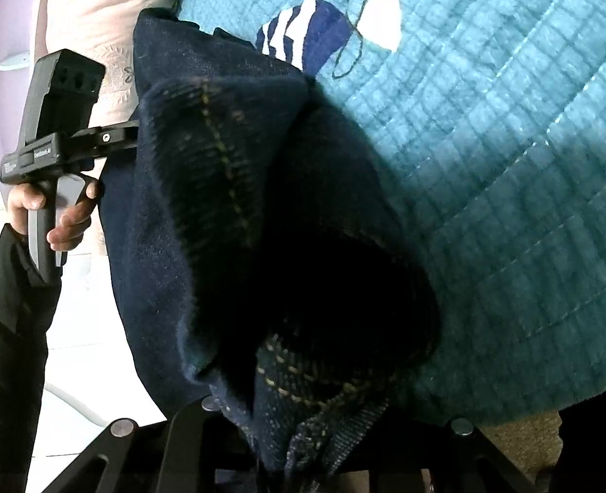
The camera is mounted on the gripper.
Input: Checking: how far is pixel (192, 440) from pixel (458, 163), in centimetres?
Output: about 10.7 cm
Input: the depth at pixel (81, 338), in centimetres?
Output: about 88.5 cm
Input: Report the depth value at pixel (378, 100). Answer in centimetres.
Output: about 9.7 cm
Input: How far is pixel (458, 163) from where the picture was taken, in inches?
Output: about 3.1 in
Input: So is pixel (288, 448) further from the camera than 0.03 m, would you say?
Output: yes
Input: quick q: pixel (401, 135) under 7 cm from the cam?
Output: no
